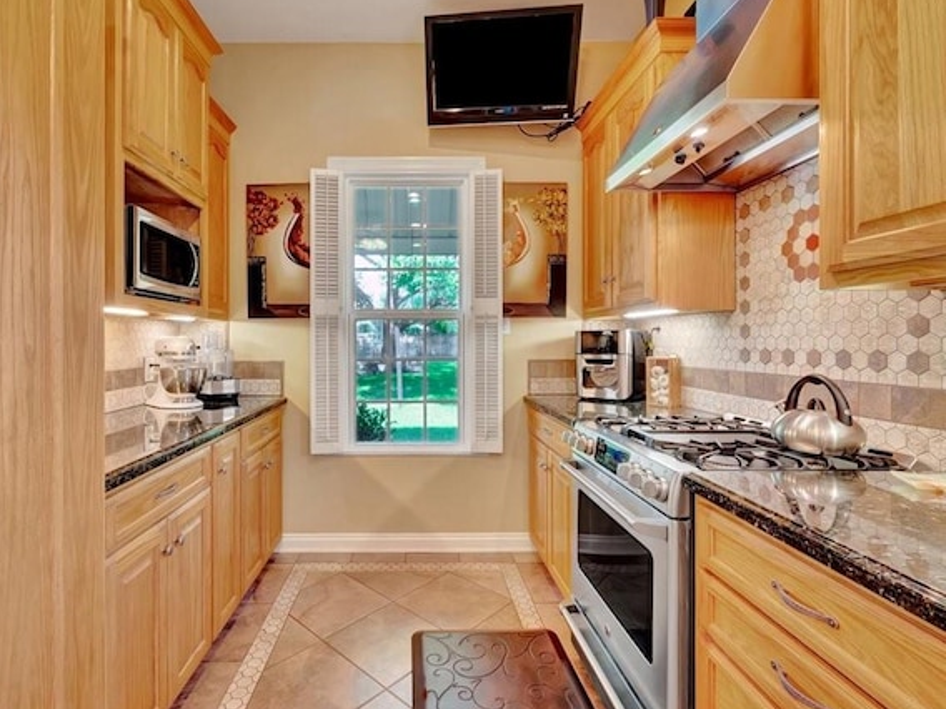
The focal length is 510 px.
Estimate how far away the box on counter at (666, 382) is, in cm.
251.4
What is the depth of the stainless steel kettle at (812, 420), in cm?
137.6
